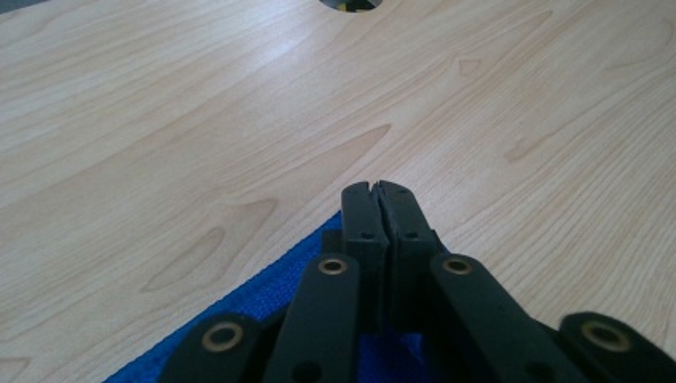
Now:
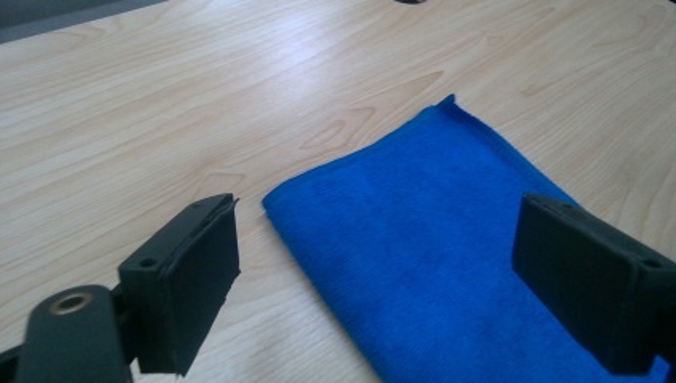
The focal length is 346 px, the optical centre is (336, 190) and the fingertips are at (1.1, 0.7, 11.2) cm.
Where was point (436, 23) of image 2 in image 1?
[387, 42]
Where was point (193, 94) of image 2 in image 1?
out of view
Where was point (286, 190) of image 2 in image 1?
out of view
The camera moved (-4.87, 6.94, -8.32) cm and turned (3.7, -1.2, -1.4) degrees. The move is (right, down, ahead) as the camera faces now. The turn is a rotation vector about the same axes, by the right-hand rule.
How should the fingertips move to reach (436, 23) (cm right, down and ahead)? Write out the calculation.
In image 1: (387, 42)
Lens distortion: small
Without the rotation = (387, 42) rotated by (-3.7, 1.2, 1.4) degrees = (396, 69)
Disparity in y = 69 - 23 = 46 px
Pixels from centre = 69 - 190 = -121 px
Depth = (focal length × move down - pixels from centre × move ahead) / disparity = (346 × 6.94 - (-121) × (-8.32)) / 46 = (2401.24 - 1006.72) / 46 = 1394.52 / 46 = 30.3 cm
Right of the camera = (x - centre x) × depth / focal length = (436 - 336) × 30.3 / 346 = 8.8 cm
Down from the camera = (y - centre y) × depth / focal length = (23 - 190) × 30.3 / 346 = -14.6 cm
Offset = (right, down, depth) - fingertips = (8.8, -14.6, 30.3) - (1.1, 0.7, 11.2) = (7.7, -15.3, 19.1) cm
Would closing now pinch that exact spot? no
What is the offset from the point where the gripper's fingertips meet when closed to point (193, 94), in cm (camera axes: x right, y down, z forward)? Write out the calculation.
In image 1: out of view, so can't triangulate
Depth ≈ 22.6 cm
Right of the camera = (x - centre x) × depth / focal length = (193 - 336) × 22.6 / 346 = -9.3 cm
Down from the camera = (y - centre y) × depth / focal length = (94 - 190) × 22.6 / 346 = -6.3 cm
Offset = (right, down, depth) - fingertips = (-9.3, -6.3, 22.6) - (1.1, 0.7, 11.2) = (-10.4, -7.0, 11.4) cm
Would closing now pinch that exact spot? no
